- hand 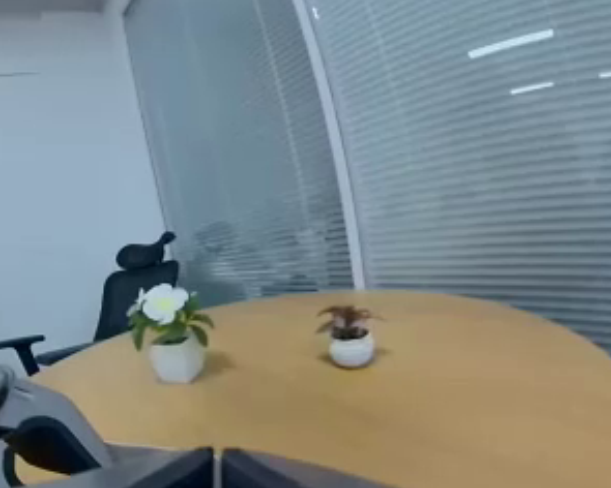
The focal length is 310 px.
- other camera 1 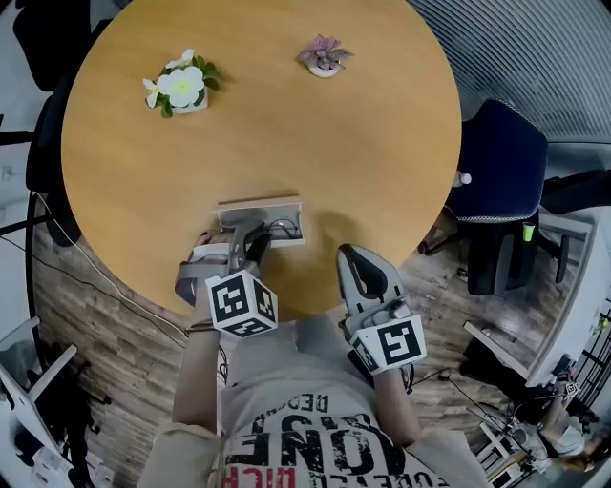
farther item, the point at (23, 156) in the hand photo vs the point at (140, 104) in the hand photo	the point at (140, 104) in the hand photo
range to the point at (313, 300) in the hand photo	83 cm
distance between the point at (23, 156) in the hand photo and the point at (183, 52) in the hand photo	96 cm
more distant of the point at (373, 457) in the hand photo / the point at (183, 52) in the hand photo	the point at (183, 52) in the hand photo
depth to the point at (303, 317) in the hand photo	69 cm
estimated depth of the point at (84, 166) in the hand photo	138 cm
